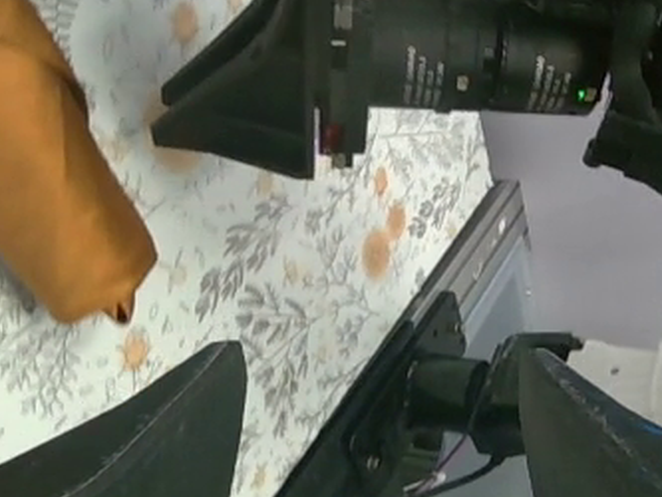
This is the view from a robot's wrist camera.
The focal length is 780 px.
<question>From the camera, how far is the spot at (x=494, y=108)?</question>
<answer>349 mm</answer>
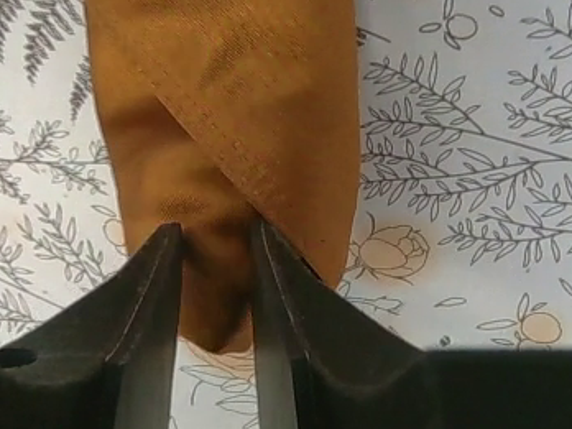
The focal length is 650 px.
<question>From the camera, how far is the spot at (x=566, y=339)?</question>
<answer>187 mm</answer>
